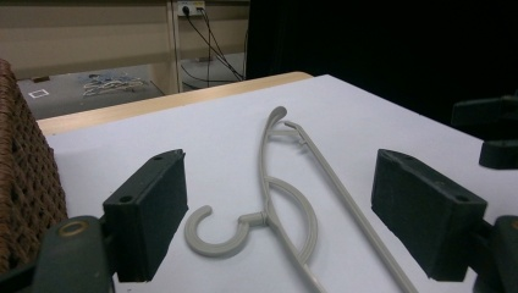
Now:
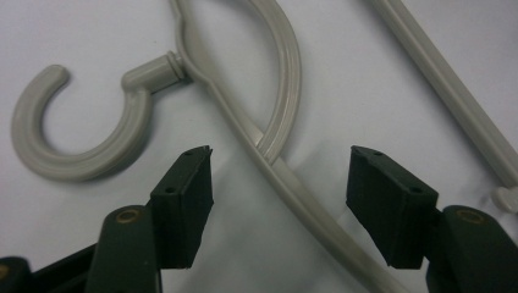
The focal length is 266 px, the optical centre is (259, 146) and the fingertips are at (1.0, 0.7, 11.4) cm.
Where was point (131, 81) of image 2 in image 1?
[243, 218]
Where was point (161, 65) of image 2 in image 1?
[258, 215]
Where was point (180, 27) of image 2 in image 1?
[267, 202]
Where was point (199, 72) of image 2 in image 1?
[274, 221]
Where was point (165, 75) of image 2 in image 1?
[258, 219]
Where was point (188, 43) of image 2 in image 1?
[269, 208]
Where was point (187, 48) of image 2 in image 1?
[269, 210]
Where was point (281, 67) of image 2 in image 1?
[309, 226]
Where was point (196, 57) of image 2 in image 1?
[272, 215]
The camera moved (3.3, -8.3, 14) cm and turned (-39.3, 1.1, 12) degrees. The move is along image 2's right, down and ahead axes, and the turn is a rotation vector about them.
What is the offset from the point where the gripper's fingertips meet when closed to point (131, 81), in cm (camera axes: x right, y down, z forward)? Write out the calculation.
Match in image 1: (243, 218)
Lens distortion: small
With the camera's turn undone = (243, 218) rotated by (39.3, -1.1, -12) degrees = (232, 31)
Parallax in x = 232 − 131 = 101 px
Pixels from centre = 232 − 259 = -27 px
Depth = (focal length × move right − pixels from centre × move ahead) ÷ parallax = (266 × 3.3 − (-27) × 14) ÷ 101 = (877.8 − (-378)) ÷ 101 = 1255.8 ÷ 101 = 12.4 cm
Right of the camera = (x − centre x) × depth ÷ focal length = (131 − 259) × 12.4 ÷ 266 = -6.0 cm
Down from the camera = (y − centre y) × depth ÷ focal length = (81 − 146) × 12.4 ÷ 266 = -3.0 cm
Offset = (right, down, depth) − fingertips = (-6.0, -3.0, 12.4) − (1.0, 0.7, 11.4) = (-7.0, -3.7, 1.0) cm
Between the fingers? no
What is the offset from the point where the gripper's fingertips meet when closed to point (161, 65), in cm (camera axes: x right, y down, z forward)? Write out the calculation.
Match in image 1: (258, 215)
Lens distortion: small
With the camera's turn undone = (258, 215) rotated by (39.3, -1.1, -12) degrees = (247, 24)
Parallax in x = 247 − 161 = 86 px
Pixels from centre = 247 − 259 = -12 px
Depth = (focal length × move right − pixels from centre × move ahead) ÷ parallax = (266 × 3.3 − (-12) × 14) ÷ 86 = (877.8 − (-168)) ÷ 86 = 1045.8 ÷ 86 = 12.2 cm
Right of the camera = (x − centre x) × depth ÷ focal length = (161 − 259) × 12.2 ÷ 266 = -4.5 cm
Down from the camera = (y − centre y) × depth ÷ focal length = (65 − 146) × 12.2 ÷ 266 = -3.7 cm
Offset = (right, down, depth) − fingertips = (-4.5, -3.7, 12.2) − (1.0, 0.7, 11.4) = (-5.5, -4.4, 0.8) cm
Between the fingers? no
